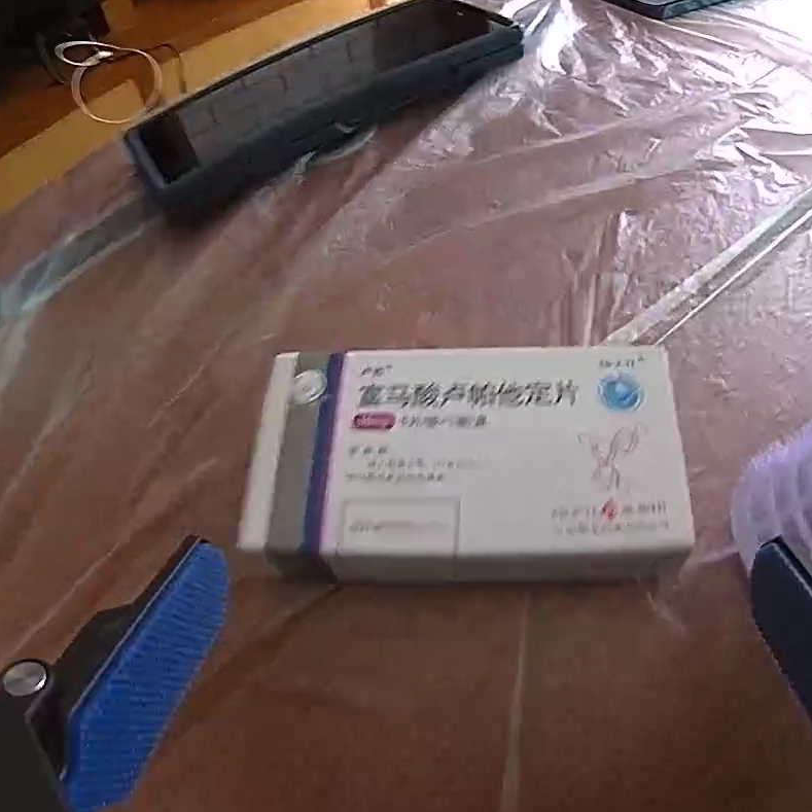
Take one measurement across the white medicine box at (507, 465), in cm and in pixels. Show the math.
Physical size ≈ 9.3 cm
Edges: (248, 471), (686, 461)
Size in the image = √((686 − 248)² + (471 − 461)²) = 438 px
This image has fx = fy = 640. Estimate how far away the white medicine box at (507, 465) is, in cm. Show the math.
Depth = focal length × physical size ÷ size in the image = 640 × 9.3 ÷ 438 = 13.6 cm
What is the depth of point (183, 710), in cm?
11.6
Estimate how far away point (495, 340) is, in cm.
16.6
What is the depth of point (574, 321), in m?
0.169
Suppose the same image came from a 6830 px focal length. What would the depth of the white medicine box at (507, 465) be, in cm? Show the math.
Depth = focal length × physical size ÷ size in the image = 6830 × 9.3 ÷ 438 = 145.0 cm
